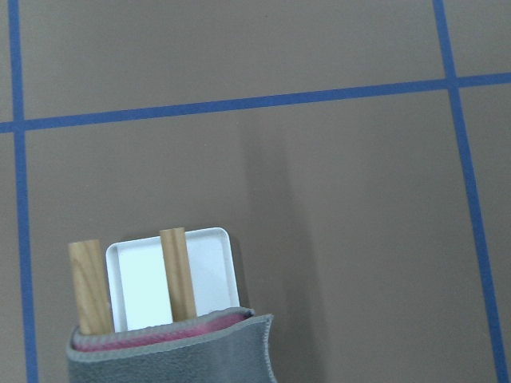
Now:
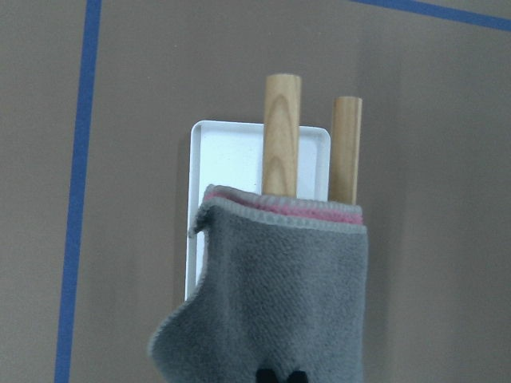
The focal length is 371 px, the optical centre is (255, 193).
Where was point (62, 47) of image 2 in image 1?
[4, 209]
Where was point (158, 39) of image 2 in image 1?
[74, 184]
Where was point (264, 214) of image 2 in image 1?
[74, 355]
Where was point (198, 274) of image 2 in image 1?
hidden
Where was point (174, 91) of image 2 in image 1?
[92, 222]
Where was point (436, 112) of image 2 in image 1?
[330, 186]
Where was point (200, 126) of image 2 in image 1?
[115, 247]
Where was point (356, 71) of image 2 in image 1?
[245, 169]
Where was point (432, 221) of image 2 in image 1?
[349, 289]
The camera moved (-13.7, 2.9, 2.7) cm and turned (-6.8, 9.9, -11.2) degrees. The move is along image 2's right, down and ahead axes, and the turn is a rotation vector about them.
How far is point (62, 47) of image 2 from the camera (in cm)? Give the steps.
Match in image 1: (4, 209)
Lens distortion: small
With the camera's turn undone = (4, 209) rotated by (6.8, -9.9, 11.2) degrees = (-100, 100)
Parallax in x = -100 - 62 = -162 px
Pixels from centre = -100 - 255 = -355 px
Depth = (focal length * move right - pixels from centre * move ahead) / parallax = (371 * (-13.7) - (-355) * 2.7) / (-162) = (-5082.7 - (-958.5)) / (-162) = -4124.2 / (-162) = 25.5 cm
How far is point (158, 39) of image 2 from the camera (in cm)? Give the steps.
Match in image 1: (74, 184)
Lens distortion: small
With the camera's turn undone = (74, 184) rotated by (6.8, -9.9, 11.2) degrees = (-7, 90)
Parallax in x = -7 - 158 = -165 px
Pixels from centre = -7 - 255 = -262 px
Depth = (focal length * move right - pixels from centre * move ahead) / parallax = (371 * (-13.7) - (-262) * 2.7) / (-165) = (-5082.7 - (-707.4)) / (-165) = -4375.3 / (-165) = 26.5 cm
